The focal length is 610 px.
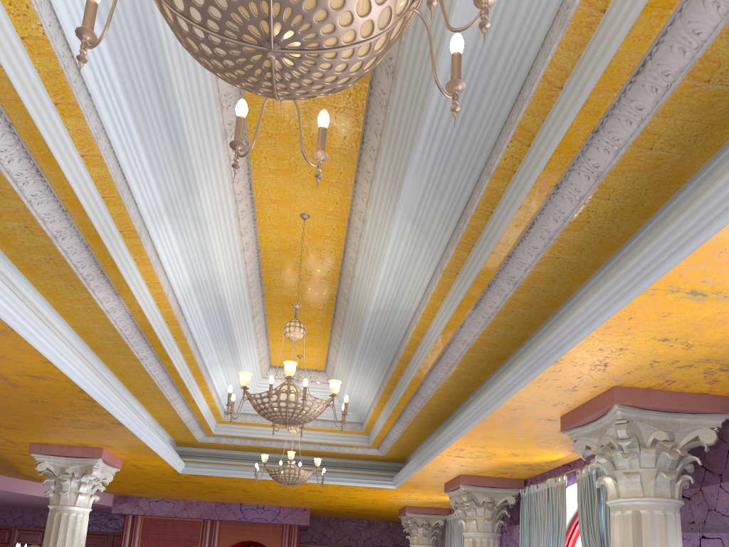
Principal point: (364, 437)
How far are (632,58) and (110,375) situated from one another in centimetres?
641

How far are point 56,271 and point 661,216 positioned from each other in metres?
4.33

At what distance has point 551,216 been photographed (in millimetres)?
3789

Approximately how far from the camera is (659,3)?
2432mm

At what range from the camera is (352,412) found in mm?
10833

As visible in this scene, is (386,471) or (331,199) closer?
(331,199)

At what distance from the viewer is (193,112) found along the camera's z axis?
4054 millimetres

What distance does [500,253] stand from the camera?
14.3 feet

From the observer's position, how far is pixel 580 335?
411 cm

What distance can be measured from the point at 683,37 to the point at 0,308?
4.27 m

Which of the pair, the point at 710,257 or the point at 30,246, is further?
the point at 30,246

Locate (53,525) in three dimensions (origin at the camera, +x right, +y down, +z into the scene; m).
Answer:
(-4.60, 1.30, 9.03)

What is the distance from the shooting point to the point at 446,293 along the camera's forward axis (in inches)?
213

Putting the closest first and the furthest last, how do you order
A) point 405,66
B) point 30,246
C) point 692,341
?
point 405,66 < point 692,341 < point 30,246

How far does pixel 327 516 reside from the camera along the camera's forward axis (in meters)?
18.2

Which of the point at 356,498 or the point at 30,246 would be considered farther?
the point at 356,498

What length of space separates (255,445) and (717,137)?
908 cm

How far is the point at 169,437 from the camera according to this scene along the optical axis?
35.5 feet

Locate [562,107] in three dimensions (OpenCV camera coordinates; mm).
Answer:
(1020, -1705, 3149)

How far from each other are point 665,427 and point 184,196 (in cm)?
438

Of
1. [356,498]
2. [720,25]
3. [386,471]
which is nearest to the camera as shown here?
[720,25]

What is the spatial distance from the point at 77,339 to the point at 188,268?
1.42 metres

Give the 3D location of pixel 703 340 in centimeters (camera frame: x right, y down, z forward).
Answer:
(224, -64, 403)
